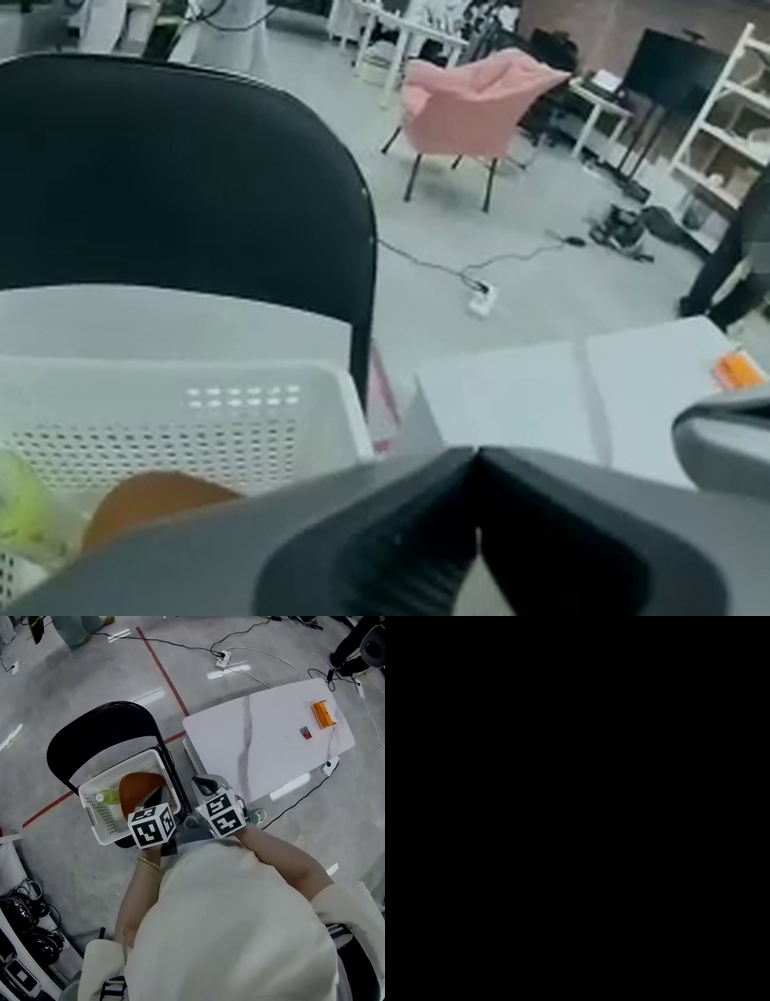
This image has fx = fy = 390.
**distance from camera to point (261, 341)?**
1.2 ft.

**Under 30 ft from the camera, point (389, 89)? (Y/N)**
Y.

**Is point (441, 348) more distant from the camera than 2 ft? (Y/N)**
Y.

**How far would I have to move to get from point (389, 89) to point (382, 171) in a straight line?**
5.3 ft.

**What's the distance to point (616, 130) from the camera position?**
11.9 ft.

